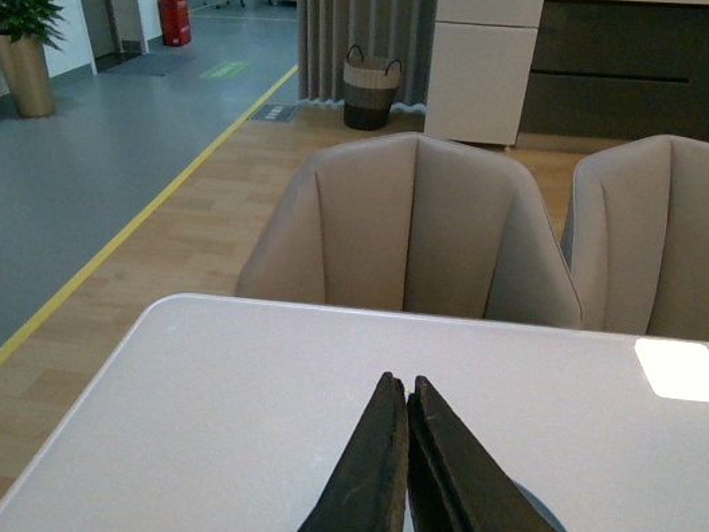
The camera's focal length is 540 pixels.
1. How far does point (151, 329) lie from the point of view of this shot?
672 mm.
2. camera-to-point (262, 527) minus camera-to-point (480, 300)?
-337 mm.
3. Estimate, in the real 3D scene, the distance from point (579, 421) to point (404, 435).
548 mm.
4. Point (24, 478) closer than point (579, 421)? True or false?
True.
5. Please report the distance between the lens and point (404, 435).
79 mm.
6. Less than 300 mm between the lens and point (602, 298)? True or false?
False.
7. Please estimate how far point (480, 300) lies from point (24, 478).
589 mm.
